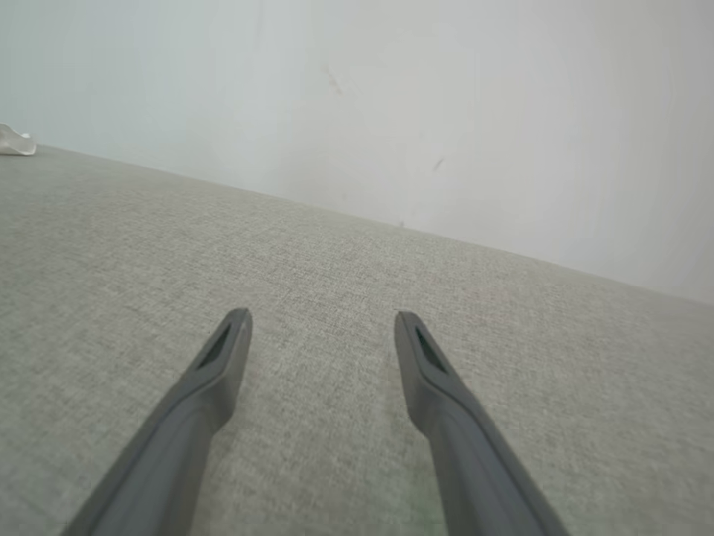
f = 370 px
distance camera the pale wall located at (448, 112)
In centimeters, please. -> 43.7 centimeters
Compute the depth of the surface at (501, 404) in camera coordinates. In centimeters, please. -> 12.1 centimeters
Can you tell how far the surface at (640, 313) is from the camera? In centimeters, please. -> 19.8 centimeters
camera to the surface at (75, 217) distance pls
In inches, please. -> 7.0 inches
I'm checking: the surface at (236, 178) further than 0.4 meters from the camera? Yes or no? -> yes
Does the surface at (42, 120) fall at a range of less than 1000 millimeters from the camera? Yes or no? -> yes
